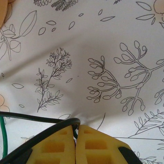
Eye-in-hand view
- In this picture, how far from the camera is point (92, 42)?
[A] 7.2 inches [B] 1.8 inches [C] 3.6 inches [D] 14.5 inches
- C
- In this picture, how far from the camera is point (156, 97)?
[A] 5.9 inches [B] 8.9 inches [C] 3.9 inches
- C
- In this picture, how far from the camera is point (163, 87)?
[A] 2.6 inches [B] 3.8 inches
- B
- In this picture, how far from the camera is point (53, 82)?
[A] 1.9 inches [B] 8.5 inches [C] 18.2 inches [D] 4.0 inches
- D
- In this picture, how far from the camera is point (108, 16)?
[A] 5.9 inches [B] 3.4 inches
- B
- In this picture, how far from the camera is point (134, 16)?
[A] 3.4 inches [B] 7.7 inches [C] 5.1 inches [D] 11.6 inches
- A
